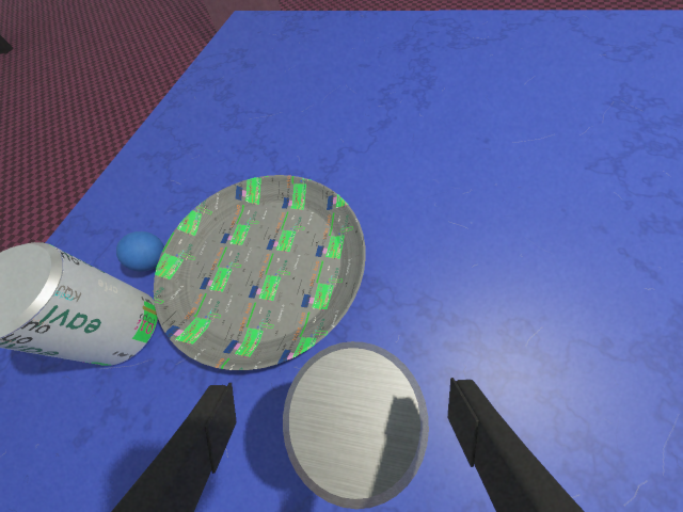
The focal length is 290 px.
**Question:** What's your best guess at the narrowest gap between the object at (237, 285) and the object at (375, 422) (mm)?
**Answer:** 32

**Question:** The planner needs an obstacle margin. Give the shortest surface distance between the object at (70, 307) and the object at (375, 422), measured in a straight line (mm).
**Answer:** 181

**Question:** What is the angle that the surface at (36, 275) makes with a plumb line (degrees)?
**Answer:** 90

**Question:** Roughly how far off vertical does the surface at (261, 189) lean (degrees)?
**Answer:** 54

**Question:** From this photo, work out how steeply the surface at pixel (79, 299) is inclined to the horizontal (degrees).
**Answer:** 90

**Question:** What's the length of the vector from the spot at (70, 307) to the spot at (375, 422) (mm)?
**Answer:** 226

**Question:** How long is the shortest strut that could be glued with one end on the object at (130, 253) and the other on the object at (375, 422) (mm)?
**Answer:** 221

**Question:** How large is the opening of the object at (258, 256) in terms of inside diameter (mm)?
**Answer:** 210

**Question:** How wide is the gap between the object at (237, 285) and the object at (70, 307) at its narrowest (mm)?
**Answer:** 8

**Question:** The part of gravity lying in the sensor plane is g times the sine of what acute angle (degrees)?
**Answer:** 29

